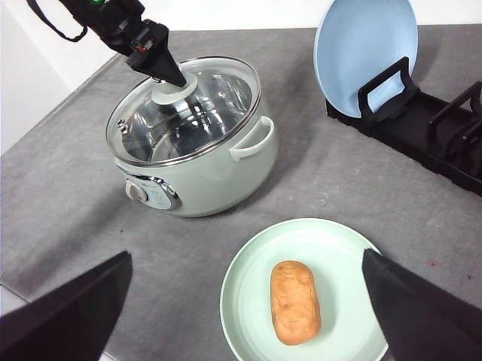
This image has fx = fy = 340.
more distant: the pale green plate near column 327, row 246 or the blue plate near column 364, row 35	blue plate
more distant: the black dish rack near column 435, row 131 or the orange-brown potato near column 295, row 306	black dish rack
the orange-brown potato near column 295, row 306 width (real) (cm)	4.9
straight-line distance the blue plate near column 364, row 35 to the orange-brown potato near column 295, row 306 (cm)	41.9
